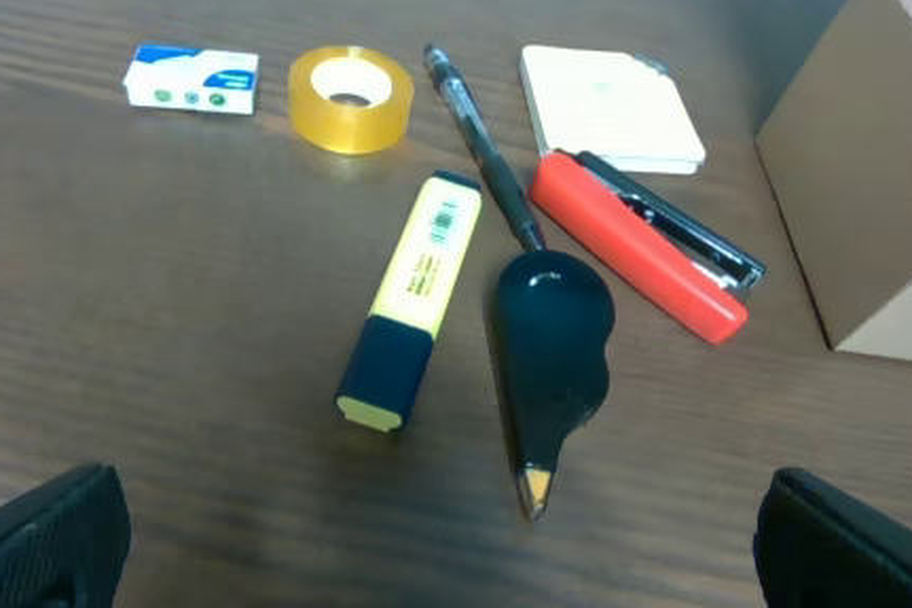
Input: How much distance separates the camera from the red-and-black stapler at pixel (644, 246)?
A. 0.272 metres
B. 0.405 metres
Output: A
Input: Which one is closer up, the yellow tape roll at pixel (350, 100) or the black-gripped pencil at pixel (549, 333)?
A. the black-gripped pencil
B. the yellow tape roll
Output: A
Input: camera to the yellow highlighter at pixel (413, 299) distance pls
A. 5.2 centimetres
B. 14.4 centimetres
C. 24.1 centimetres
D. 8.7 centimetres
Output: C
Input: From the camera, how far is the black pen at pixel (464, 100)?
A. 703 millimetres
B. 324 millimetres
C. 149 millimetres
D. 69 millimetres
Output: B
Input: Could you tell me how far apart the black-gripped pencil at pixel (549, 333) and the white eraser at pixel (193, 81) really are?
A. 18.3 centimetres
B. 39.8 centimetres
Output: A
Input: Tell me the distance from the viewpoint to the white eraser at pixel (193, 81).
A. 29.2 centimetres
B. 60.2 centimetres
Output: A
